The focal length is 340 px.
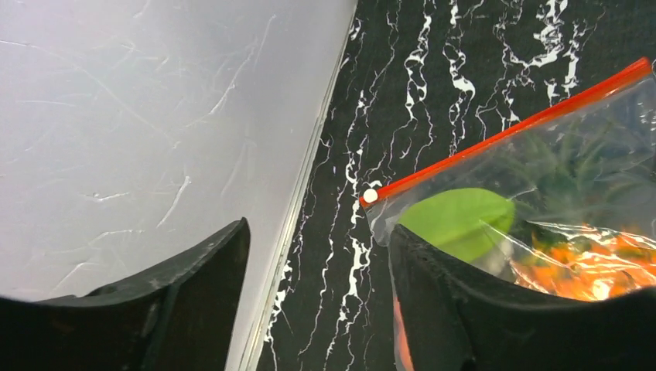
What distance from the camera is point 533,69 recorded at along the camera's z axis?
0.344 meters

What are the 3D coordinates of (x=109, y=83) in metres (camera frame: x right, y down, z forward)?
(-0.174, -0.087, 0.271)

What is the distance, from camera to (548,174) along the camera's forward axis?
0.276 metres

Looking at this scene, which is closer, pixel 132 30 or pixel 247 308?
pixel 132 30

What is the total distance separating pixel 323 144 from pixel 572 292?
31.1cm

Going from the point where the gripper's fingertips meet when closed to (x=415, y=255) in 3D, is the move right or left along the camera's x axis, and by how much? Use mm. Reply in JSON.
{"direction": "right", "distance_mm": 32}

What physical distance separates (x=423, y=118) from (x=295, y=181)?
7.11 inches

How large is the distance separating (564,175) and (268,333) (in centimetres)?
34.5

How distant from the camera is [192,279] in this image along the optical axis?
0.089 meters

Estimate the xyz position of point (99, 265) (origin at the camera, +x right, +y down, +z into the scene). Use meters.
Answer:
(-0.190, 0.065, 0.282)

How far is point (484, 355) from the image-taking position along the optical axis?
61mm

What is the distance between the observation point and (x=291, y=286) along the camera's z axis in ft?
1.325

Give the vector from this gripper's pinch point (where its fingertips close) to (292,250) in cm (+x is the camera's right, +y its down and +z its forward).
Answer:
(-3.6, 5.8, 27.2)

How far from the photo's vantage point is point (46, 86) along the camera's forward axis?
0.238m

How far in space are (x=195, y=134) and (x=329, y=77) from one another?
228 mm

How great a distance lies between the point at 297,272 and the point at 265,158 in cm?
14.8

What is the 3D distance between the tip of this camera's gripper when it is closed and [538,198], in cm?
21.7

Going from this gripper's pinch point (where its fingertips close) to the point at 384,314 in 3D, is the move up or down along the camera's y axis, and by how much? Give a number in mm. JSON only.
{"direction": "down", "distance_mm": 108}

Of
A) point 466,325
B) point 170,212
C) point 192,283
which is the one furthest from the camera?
point 170,212

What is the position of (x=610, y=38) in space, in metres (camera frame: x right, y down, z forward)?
(0.277, -0.145, 0.317)

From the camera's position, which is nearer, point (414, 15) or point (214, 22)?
point (214, 22)

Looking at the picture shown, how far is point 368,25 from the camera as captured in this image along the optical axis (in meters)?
0.485

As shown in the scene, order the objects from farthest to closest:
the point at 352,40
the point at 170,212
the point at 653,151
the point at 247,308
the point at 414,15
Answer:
1. the point at 352,40
2. the point at 414,15
3. the point at 247,308
4. the point at 170,212
5. the point at 653,151

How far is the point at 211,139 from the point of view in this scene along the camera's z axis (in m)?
0.360

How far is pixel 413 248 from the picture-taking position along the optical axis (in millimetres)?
111

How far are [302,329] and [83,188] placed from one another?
0.258m

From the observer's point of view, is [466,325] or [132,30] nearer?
[466,325]
